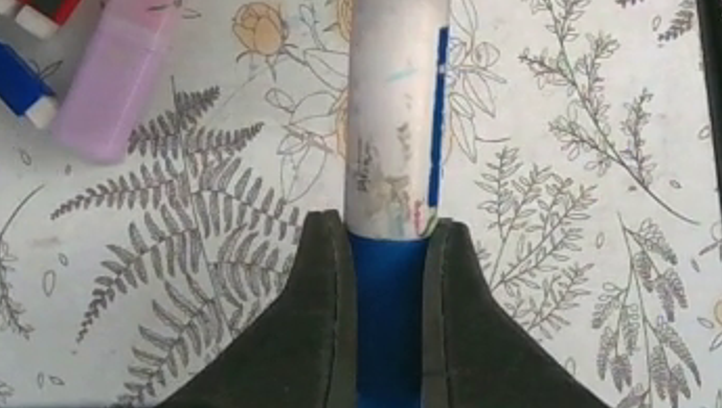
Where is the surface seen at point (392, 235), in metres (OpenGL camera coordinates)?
(0.005, -0.004, -0.131)

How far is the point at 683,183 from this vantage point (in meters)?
0.317

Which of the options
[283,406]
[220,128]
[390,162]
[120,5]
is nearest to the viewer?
[283,406]

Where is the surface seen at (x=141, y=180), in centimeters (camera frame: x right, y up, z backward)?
(-7.5, 0.8, -31.4)

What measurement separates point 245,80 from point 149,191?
50 mm

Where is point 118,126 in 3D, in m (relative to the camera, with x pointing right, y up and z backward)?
(-0.078, 0.025, -0.294)

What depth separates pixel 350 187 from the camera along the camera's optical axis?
0.134 meters

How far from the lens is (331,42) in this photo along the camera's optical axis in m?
0.310

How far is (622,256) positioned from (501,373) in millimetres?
248

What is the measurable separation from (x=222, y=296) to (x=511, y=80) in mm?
125

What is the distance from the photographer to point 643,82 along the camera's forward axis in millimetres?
313

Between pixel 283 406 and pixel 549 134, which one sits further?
pixel 549 134

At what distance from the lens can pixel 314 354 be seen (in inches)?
3.58

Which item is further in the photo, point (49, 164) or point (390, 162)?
point (49, 164)

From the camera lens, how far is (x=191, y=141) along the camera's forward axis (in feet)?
1.026

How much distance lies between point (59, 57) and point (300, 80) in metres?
0.082

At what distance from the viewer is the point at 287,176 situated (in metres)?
0.315

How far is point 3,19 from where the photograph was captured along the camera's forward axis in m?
0.307

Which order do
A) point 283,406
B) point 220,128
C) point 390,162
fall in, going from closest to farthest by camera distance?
point 283,406, point 390,162, point 220,128

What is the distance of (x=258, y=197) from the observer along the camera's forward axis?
1.035 ft

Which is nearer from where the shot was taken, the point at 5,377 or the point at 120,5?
the point at 120,5

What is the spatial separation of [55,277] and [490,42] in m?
0.170

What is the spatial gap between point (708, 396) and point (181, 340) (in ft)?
0.621
